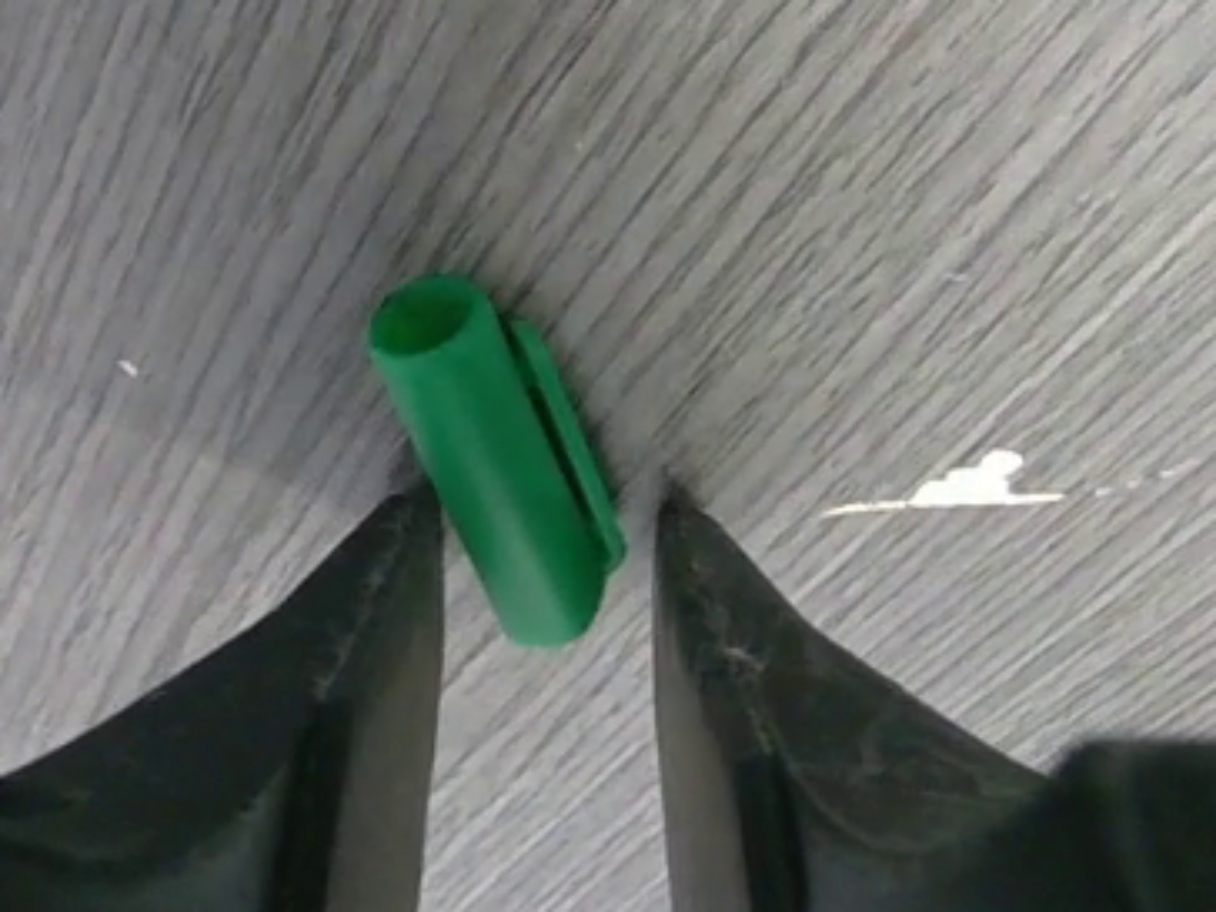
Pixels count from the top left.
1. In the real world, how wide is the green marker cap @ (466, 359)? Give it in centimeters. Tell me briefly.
Just about 1.4 centimetres.
